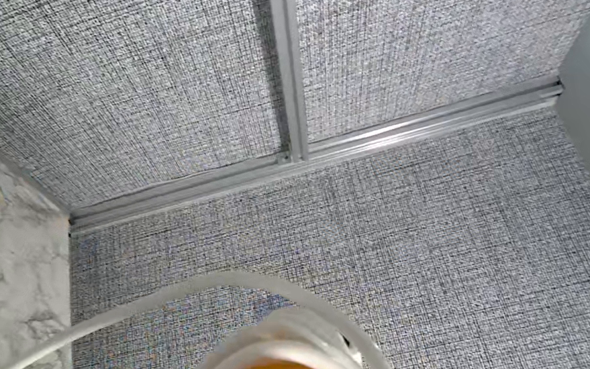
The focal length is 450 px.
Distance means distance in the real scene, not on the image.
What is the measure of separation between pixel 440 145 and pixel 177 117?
1.587 ft

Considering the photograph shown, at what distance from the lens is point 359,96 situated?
805 millimetres

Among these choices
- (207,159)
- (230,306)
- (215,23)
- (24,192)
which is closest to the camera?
(215,23)

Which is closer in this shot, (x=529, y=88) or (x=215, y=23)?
(x=215, y=23)

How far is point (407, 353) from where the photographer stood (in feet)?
2.415

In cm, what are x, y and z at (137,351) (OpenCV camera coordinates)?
(-28.5, 28.4, 75.2)

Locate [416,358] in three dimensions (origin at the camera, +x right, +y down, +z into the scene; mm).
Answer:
(191, 266, 733)

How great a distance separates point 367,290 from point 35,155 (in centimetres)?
59.6

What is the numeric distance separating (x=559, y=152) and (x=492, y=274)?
24.6cm

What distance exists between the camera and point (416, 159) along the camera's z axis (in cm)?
88.6

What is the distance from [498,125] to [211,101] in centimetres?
52.9

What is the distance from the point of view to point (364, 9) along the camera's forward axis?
2.166ft

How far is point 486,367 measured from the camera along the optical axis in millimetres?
722

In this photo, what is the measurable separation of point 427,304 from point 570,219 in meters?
0.271

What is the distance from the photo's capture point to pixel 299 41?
0.666 metres

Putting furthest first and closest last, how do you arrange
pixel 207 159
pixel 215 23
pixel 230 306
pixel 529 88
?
pixel 529 88 > pixel 207 159 > pixel 230 306 > pixel 215 23

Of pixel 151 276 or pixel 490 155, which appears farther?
pixel 490 155

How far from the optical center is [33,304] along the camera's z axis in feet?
2.039

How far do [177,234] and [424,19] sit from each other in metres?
0.526

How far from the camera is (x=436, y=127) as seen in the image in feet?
2.928

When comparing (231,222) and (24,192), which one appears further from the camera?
(231,222)

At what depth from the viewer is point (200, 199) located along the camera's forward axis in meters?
0.876

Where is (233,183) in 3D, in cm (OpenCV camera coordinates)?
(-12.2, 0.3, 87.4)
